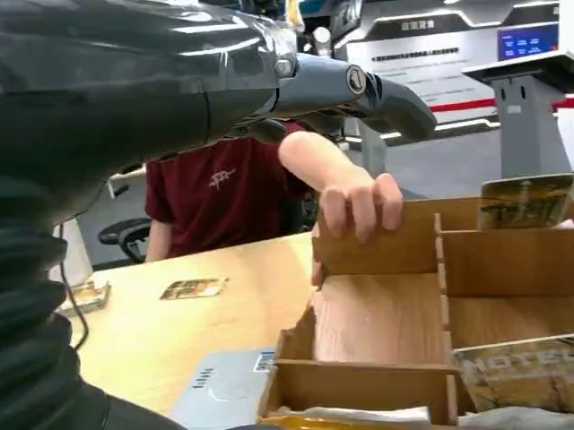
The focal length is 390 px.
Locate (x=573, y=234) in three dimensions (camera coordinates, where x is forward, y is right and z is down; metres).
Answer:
(0.234, 0.186, 0.013)

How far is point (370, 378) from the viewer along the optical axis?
0.195 metres

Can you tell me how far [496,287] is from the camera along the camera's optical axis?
0.264 m

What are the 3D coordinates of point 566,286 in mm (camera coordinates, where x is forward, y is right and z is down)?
(247, 191, 49)

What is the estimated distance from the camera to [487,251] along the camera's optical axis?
0.844 feet

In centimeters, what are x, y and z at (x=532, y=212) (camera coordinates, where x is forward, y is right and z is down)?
(23.5, 15.8, -0.1)

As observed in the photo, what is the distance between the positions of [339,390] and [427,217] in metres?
0.158

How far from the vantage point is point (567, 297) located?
0.816 ft

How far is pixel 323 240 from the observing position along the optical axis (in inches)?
12.97

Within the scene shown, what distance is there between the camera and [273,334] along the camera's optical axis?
1.320 feet

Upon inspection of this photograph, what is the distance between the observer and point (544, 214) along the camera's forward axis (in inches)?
9.25

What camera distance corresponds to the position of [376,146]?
3.295 meters

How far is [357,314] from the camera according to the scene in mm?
283

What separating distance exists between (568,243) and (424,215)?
100 millimetres
